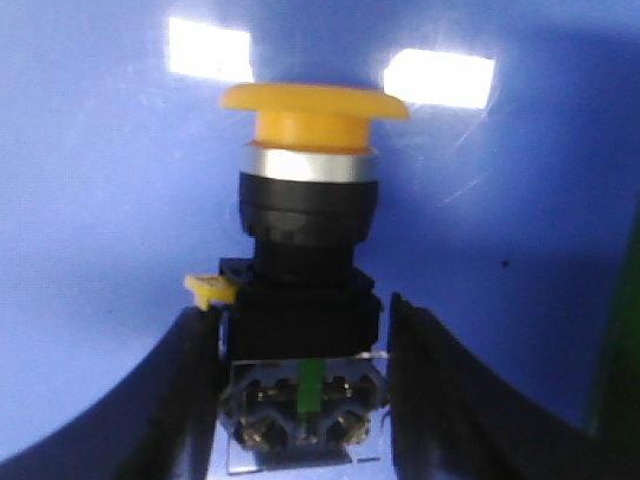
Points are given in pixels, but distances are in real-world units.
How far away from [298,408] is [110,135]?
85mm

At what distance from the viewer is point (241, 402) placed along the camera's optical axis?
0.118 m

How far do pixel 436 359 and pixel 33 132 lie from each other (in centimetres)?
11.9

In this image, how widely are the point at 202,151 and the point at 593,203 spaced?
0.335 feet

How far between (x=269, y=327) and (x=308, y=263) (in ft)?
0.047

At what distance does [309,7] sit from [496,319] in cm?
9.6

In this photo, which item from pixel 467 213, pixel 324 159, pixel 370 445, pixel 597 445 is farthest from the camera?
pixel 467 213

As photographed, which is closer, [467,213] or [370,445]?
[370,445]

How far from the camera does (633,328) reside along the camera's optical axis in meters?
0.115

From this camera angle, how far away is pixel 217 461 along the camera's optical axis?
0.183 meters

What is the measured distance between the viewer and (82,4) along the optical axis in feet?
0.461

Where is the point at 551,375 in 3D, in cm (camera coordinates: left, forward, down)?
(-6.5, 16.8, 3.8)

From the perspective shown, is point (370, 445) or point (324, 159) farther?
point (370, 445)

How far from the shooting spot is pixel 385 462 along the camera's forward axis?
177mm

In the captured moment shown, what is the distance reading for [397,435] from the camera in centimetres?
12.0

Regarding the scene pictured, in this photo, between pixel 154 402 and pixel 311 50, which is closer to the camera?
pixel 154 402

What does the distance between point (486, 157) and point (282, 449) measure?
86mm

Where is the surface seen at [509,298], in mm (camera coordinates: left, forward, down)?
(-51, 161, 16)

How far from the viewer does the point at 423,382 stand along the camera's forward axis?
10.4 centimetres

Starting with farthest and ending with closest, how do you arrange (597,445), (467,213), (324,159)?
(467,213)
(324,159)
(597,445)

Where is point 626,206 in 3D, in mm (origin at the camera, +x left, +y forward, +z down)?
(-79, 153, -9)

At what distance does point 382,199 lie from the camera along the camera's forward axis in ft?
0.502

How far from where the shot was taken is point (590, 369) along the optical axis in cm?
16.9
